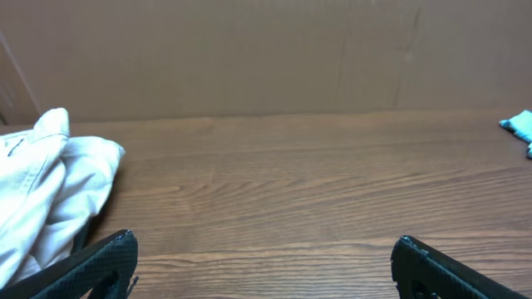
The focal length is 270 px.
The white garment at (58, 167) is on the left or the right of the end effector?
I'm going with left.
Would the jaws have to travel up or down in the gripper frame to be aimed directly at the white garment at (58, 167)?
The gripper should go down.
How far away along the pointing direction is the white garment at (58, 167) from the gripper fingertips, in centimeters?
Looks like 18.4 centimeters.
